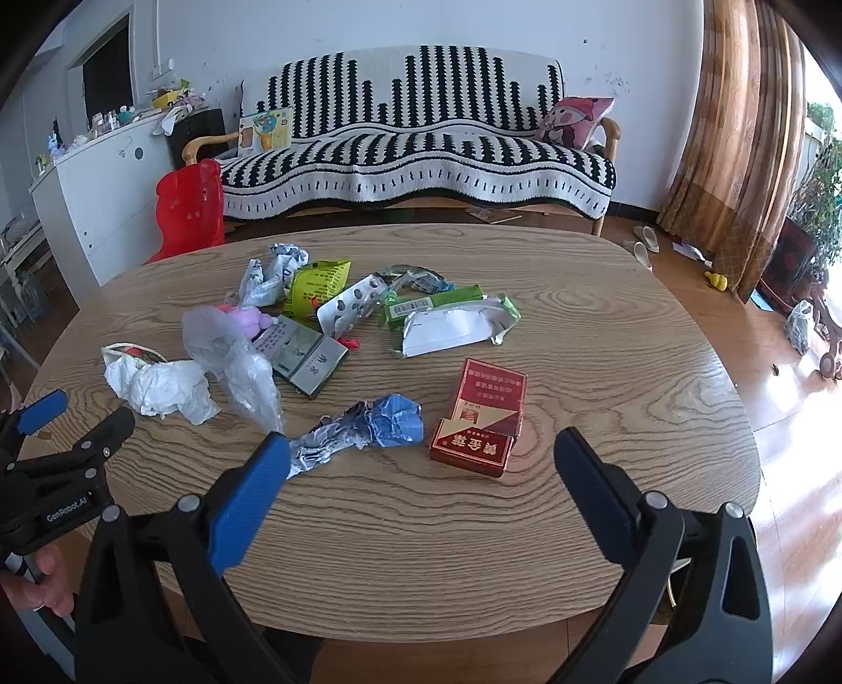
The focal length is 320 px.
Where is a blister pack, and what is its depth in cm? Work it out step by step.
Pixel: (353, 305)
Edge pixels: (341, 292), (363, 317)
Apparent size = √((363 − 341)² + (317 − 292)²) = 33 px
Real size ≈ 3.6 cm
Distance = focal length × real size / apparent size = 320 × 3.6 / 33 = 34.9 cm
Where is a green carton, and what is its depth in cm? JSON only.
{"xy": [448, 320], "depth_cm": 28.5}
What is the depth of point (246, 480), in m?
0.076
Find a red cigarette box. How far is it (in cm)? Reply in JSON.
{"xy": [480, 415], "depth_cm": 23.5}
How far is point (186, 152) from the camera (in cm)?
84.4
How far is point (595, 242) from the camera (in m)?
0.484
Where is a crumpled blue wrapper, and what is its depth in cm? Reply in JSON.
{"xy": [363, 425], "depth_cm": 21.7}
